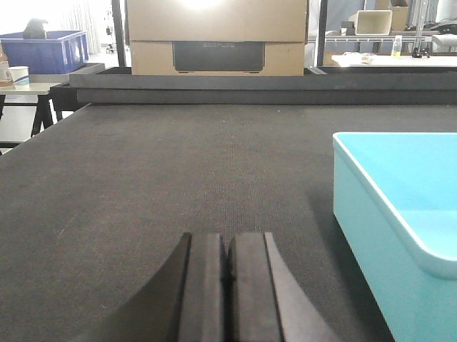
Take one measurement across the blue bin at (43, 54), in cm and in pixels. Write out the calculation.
True size: about 13.5 cm
Opposite edges: (43, 39), (45, 73)
Apparent size = sqrt((45 - 43)^2 + (73 - 39)^2) = 34 px
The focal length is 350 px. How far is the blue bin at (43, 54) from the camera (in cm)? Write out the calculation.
Distance = focal length * true size / apparent size = 350 * 13.5 / 34 = 139.0 cm
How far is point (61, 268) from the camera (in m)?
0.347
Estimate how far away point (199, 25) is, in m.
0.905
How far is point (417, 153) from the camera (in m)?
0.419
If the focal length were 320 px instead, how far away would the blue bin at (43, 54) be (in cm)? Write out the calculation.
Distance = focal length * true size / apparent size = 320 * 13.5 / 34 = 127.1 cm
